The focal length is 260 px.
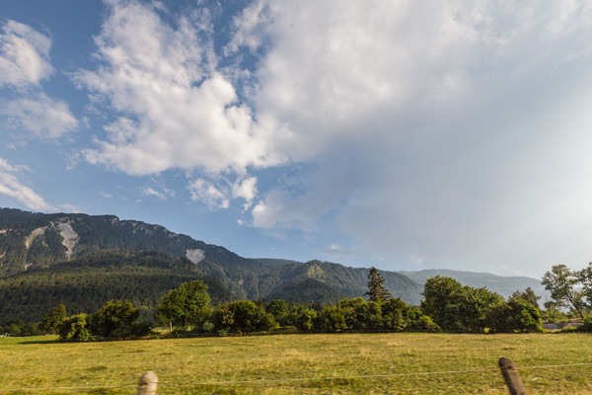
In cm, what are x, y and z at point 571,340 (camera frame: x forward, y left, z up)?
(3309, -3543, -1831)

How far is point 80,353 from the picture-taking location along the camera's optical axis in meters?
35.1

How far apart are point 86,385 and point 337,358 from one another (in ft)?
59.6

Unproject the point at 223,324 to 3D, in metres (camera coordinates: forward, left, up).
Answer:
(70.25, 19.78, -34.57)

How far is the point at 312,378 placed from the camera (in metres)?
15.1

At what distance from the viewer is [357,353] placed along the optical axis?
27.1 m

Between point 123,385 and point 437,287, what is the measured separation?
80.8m

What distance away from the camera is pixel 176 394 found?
41.2 feet

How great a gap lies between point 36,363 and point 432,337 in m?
57.0

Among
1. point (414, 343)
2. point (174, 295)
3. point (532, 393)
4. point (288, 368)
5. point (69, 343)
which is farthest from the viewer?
point (174, 295)

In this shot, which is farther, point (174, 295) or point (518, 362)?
point (174, 295)

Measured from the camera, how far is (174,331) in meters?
69.9

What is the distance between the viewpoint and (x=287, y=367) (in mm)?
19297

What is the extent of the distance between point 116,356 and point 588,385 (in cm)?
3896

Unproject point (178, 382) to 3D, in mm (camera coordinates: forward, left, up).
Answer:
(15445, 7069, -11091)

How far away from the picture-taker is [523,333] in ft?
178

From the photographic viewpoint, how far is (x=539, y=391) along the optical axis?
11.2 metres

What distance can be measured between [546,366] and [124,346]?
55629 mm

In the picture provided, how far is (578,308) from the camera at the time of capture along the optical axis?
261 ft

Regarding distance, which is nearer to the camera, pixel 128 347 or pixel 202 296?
pixel 128 347

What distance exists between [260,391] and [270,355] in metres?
16.0

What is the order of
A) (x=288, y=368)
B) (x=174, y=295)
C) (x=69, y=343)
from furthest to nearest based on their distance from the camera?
(x=174, y=295) → (x=69, y=343) → (x=288, y=368)

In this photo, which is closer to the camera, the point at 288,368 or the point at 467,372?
the point at 467,372
